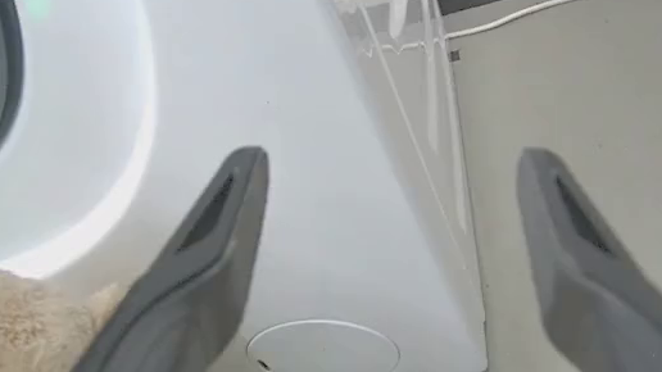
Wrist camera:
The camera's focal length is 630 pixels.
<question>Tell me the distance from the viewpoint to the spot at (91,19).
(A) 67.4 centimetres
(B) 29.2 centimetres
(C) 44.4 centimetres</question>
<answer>B</answer>
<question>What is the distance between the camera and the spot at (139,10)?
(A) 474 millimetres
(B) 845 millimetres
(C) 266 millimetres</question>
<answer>C</answer>
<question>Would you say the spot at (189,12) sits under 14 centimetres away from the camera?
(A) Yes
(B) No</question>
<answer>B</answer>
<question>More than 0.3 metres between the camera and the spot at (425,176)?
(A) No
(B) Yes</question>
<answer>B</answer>
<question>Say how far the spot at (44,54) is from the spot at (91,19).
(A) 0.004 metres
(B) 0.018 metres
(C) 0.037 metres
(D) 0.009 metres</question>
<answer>C</answer>
